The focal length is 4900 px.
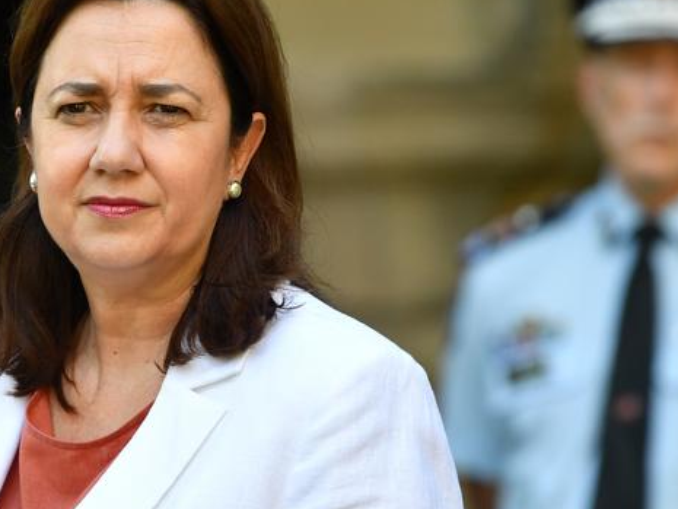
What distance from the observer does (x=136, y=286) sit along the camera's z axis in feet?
18.5

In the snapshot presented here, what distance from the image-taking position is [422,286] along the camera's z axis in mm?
14608

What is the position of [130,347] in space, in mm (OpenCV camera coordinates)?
(-244, 109, 5732)

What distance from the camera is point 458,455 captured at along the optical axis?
10.4 metres

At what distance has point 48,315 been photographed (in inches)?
236

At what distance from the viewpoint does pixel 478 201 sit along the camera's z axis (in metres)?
14.9

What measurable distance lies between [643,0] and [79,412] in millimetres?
4827

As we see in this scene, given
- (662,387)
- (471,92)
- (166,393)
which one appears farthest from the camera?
(471,92)

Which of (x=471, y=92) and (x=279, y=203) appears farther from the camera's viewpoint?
(x=471, y=92)

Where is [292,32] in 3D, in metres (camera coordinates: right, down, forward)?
(-0.14, -0.66, 14.52)

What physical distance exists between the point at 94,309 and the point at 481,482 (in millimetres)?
4624

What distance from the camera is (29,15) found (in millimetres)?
5553

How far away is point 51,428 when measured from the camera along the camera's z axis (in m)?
5.76

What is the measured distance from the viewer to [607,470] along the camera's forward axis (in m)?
9.40

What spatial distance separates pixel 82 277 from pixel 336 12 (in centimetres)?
888

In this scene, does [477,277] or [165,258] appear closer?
[165,258]

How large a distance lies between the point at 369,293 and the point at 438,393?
43 centimetres

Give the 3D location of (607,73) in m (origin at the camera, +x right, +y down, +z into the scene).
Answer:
(0.56, -0.38, 10.28)

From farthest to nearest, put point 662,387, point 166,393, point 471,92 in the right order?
point 471,92, point 662,387, point 166,393

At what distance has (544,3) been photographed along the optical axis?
567 inches

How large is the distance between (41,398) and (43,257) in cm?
25

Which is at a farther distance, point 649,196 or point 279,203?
point 649,196

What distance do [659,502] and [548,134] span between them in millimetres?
5522
